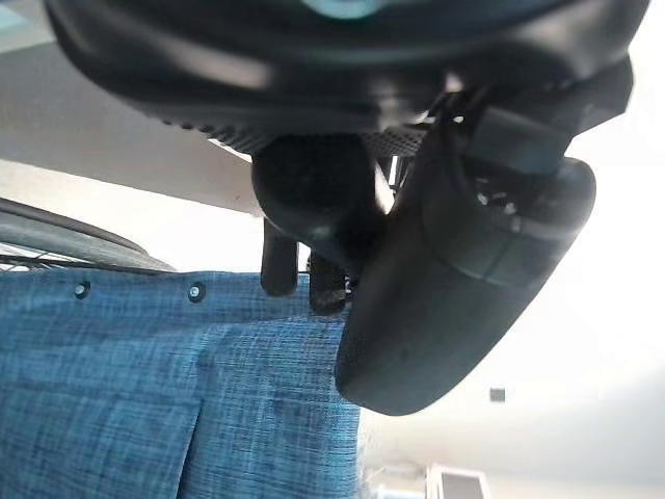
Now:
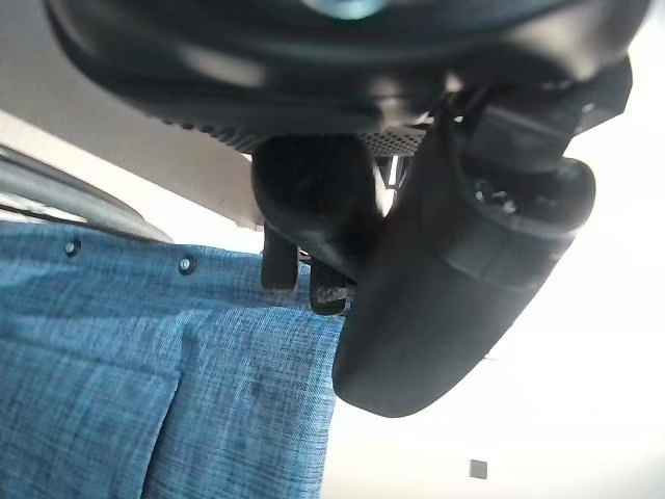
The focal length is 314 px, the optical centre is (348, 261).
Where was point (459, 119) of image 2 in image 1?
on the gripper
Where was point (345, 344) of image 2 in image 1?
on the gripper
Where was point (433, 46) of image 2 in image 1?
on the gripper
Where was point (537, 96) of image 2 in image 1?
on the gripper
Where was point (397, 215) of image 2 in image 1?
on the gripper
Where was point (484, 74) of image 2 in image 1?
on the gripper
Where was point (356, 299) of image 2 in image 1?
on the gripper
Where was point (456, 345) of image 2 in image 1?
on the gripper
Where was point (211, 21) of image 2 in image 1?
on the gripper
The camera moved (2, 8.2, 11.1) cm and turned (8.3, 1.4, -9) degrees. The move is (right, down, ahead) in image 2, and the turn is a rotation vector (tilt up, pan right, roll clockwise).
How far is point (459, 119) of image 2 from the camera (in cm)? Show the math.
Match in image 1: it moves with the camera, so can't triangulate
Depth by eye: about 5.0 cm
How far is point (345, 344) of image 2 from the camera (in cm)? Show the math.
Match in image 1: it moves with the camera, so can't triangulate
Depth by eye: about 8.4 cm
